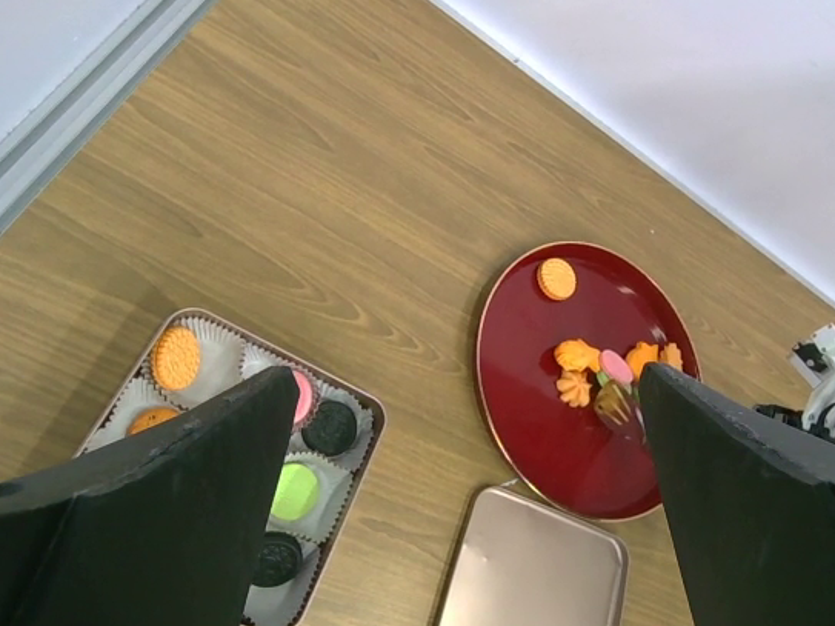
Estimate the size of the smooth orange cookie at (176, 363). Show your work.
True size ≈ 4.7 cm
Opposite edges: (176, 326), (176, 389)
Apparent size = 389 − 326 = 63 px
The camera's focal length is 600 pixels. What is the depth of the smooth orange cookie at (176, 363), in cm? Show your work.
Distance from the camera = focal length × true size / apparent size = 600 × 4.7 / 63 = 44.8 cm
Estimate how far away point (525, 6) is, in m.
0.714
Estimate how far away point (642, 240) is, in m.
0.771
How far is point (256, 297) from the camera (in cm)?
51.8
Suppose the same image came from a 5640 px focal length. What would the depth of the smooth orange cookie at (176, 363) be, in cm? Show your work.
Distance from the camera = focal length × true size / apparent size = 5640 × 4.7 / 63 = 420.8 cm
